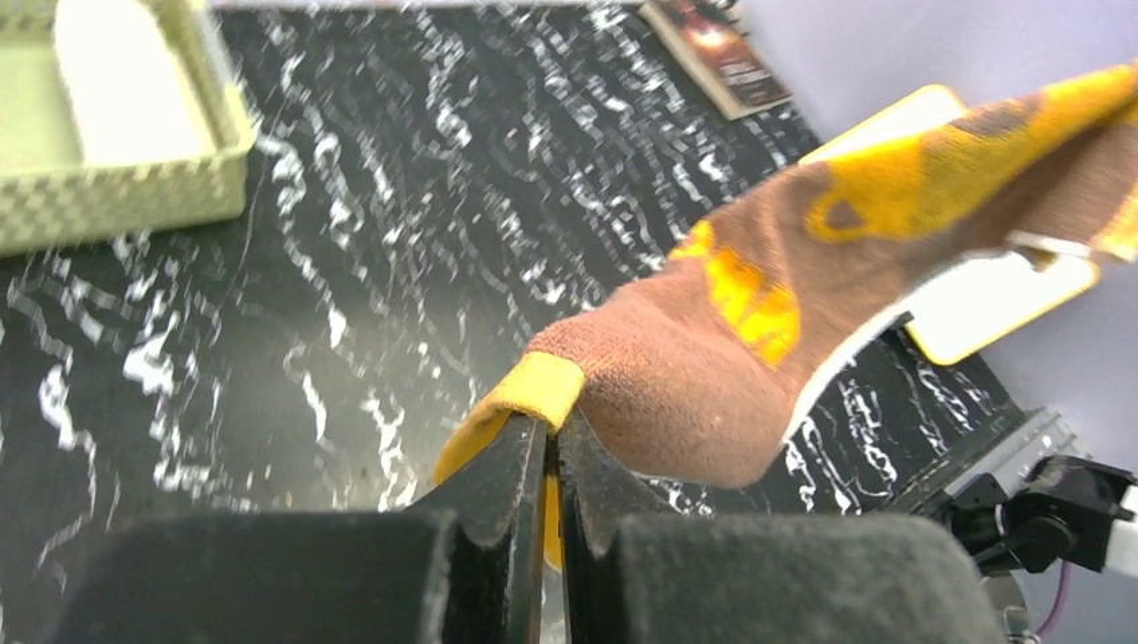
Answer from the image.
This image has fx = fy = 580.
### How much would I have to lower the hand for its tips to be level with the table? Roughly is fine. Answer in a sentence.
The tips are 30cm up.

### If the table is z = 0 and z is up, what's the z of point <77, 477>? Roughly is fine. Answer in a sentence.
It's 0cm up.

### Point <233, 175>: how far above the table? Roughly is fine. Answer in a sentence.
Its height is 5cm.

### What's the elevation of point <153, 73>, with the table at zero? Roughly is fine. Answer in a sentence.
It's 6cm up.

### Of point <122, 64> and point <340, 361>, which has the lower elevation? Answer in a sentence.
Point <340, 361> is lower.

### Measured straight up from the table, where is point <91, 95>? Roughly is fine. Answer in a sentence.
It's 6cm up.

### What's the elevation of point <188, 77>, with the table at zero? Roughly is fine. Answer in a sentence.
It's 5cm up.

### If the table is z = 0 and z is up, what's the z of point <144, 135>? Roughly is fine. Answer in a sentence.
Its height is 6cm.

